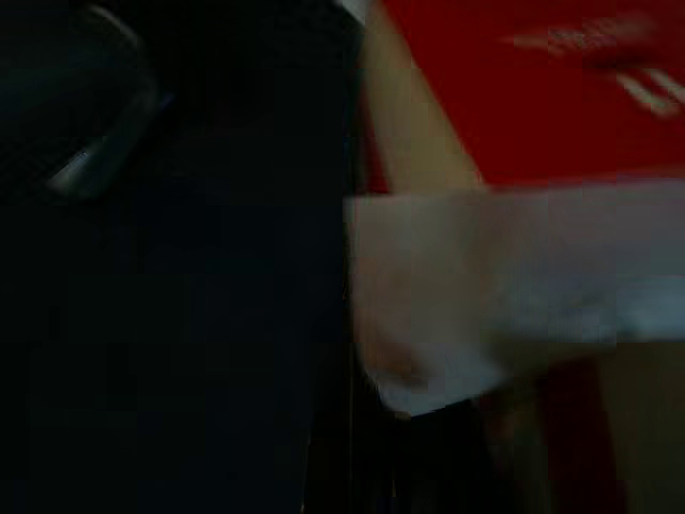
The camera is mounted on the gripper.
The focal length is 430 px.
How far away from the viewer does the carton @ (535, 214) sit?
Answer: About 2.9 inches.
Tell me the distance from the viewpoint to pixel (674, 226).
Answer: The camera is 2.7 inches from pixel (674, 226).
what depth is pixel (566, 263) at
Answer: It's roughly 3.0 inches from the lens.
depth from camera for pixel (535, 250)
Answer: It's about 3.0 inches away.
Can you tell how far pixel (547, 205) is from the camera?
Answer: The depth is 2.9 inches.
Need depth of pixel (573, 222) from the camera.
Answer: Pixel (573, 222) sits about 2.9 inches away.
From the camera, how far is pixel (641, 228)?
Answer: 2.8 inches from the camera.
